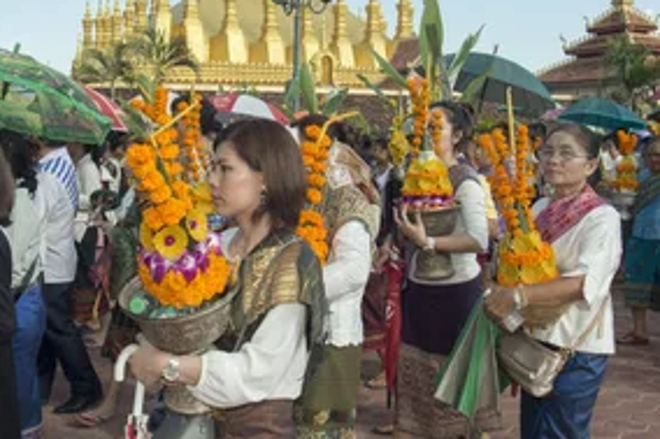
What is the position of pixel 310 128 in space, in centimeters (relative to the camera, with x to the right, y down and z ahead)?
(-9, -40, 347)

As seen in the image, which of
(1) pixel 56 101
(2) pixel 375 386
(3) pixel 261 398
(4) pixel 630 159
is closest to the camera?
(3) pixel 261 398

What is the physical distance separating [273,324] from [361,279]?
121 cm

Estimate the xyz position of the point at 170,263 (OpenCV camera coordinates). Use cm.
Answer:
(-44, 12, 216)

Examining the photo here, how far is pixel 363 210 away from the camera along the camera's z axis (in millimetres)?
3634

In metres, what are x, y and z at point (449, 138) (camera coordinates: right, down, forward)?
(0.70, -0.49, 4.75)

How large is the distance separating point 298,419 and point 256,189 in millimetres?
1254

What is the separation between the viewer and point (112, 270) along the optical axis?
5.95m

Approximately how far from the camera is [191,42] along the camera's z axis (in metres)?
35.1

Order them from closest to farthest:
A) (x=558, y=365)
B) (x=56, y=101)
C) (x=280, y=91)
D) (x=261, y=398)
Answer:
1. (x=261, y=398)
2. (x=558, y=365)
3. (x=56, y=101)
4. (x=280, y=91)

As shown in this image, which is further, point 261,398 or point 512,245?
point 512,245

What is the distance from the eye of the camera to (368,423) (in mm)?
5860

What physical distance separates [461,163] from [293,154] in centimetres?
251

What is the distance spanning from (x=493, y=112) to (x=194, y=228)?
1815cm

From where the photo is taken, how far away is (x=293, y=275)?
7.93 feet

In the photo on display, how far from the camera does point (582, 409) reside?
11.9 feet

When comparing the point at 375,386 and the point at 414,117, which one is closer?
the point at 414,117

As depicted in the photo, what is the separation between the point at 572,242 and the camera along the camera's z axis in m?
3.55

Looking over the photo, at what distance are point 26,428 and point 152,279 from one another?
2404 millimetres

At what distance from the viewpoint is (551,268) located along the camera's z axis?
3465mm

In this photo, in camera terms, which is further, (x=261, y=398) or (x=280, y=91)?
(x=280, y=91)

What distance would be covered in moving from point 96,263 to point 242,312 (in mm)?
5143

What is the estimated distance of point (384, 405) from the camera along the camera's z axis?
6.27 meters
